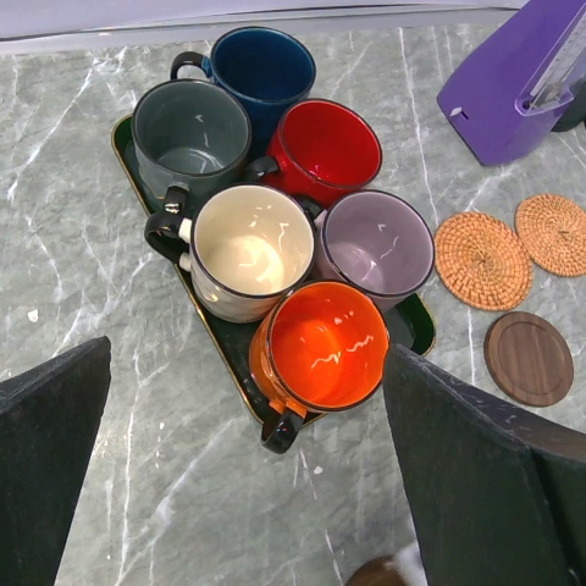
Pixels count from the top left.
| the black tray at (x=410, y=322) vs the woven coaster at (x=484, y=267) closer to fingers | black tray |
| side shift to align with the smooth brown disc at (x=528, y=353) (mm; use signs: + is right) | +250 |
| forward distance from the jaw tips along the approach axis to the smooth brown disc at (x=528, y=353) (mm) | 163 |
